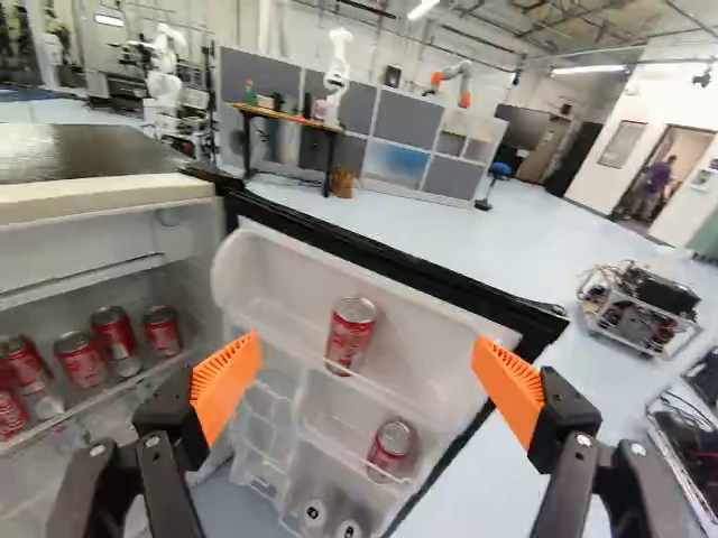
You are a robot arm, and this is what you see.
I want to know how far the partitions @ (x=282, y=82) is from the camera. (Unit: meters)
2.79 m.

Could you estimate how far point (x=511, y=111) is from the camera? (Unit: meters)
6.74 m.

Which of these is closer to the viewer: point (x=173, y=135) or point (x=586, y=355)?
Point (x=586, y=355).

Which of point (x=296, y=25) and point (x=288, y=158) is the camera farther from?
Point (x=296, y=25).

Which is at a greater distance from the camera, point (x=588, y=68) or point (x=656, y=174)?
Point (x=588, y=68).

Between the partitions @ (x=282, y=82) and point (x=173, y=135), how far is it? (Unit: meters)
1.25 m.

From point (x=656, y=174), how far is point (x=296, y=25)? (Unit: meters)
7.75 m.

